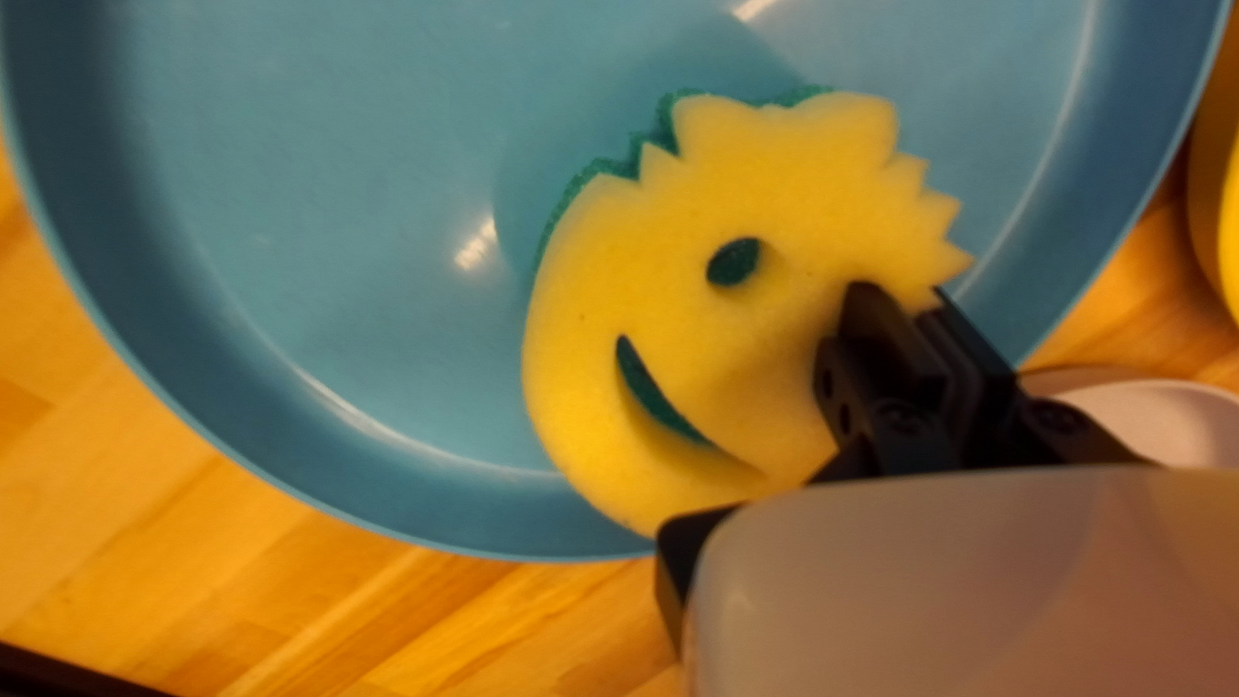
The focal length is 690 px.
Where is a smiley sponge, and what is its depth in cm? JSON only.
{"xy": [768, 206], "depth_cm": 13.8}
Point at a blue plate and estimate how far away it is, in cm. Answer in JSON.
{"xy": [299, 158], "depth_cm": 14.8}
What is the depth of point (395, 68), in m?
0.143
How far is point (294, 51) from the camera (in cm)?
13.6
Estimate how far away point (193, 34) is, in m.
0.130
